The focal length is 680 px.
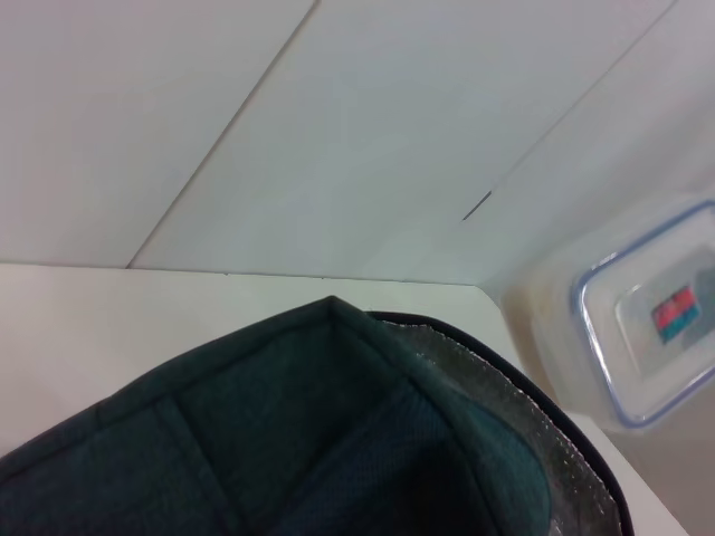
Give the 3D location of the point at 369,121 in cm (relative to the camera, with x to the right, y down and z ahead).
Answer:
(1.4, -10.9, 49.4)

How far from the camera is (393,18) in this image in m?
0.424

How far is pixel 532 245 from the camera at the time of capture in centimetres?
90.2

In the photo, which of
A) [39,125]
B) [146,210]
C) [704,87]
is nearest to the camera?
[39,125]

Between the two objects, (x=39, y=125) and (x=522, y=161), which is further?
(x=522, y=161)

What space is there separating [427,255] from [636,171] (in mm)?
337

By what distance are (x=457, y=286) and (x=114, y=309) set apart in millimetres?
519

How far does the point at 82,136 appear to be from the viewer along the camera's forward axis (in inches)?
14.66

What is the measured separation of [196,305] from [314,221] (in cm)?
12.1

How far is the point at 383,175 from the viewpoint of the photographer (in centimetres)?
56.4

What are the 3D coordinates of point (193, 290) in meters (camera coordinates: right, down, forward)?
(-0.121, 0.015, 0.527)

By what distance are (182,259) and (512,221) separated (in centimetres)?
42.8

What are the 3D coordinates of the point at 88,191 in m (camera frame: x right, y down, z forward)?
(-0.155, -0.047, 0.407)

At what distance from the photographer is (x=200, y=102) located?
39.6 cm

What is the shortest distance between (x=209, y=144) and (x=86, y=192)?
7.8cm

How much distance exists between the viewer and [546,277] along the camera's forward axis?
1.042m

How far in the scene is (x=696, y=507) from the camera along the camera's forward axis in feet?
3.853

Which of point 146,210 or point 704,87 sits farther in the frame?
point 704,87

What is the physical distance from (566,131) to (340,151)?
0.288 meters

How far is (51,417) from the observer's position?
14.48 inches

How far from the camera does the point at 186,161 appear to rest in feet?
1.404

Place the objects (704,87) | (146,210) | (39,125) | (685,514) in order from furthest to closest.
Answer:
(685,514) > (704,87) > (146,210) > (39,125)

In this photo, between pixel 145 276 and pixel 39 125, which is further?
pixel 145 276
